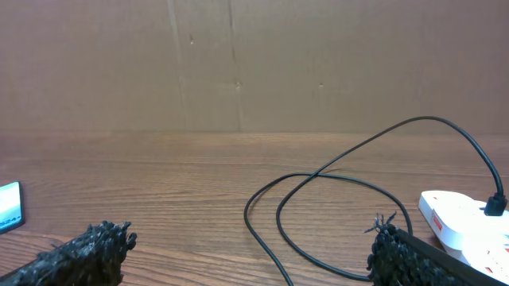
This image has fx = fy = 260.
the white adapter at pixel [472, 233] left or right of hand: right
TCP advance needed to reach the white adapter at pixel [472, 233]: 13 cm
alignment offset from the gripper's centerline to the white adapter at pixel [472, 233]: right 22 cm, then down 12 cm
